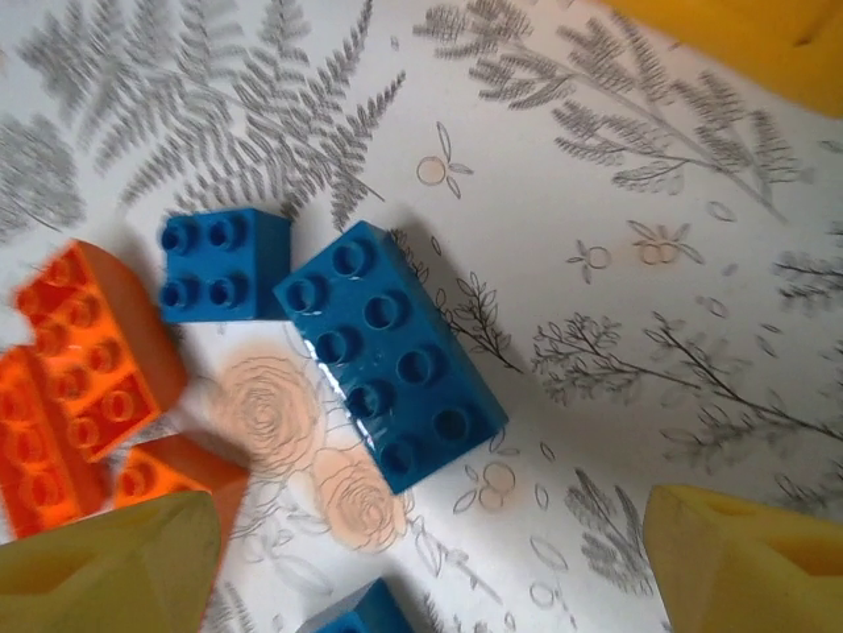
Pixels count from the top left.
the red-orange lego at <103, 343> forward distance from tips along the gripper's pointing direction (cm) = 7
the blue brick at <419, 402> forward distance from tips along the gripper's pointing direction (cm) = 4
L/R of the red-orange lego at <103, 343> w.r.t. gripper = left
